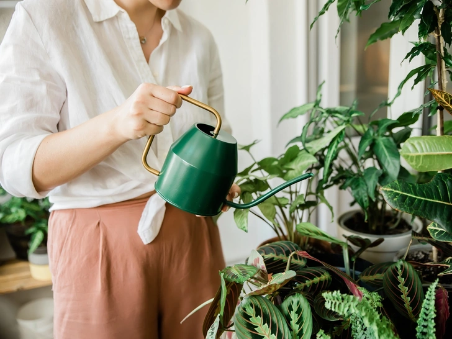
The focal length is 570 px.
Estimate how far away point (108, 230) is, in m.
1.208
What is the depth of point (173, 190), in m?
0.958
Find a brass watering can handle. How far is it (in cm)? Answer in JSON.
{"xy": [152, 136], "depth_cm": 99.7}
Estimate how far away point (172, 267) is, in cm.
127.3
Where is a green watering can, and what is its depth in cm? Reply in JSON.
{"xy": [202, 169], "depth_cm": 93.0}
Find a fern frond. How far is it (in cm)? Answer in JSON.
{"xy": [362, 313], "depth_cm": 77.0}
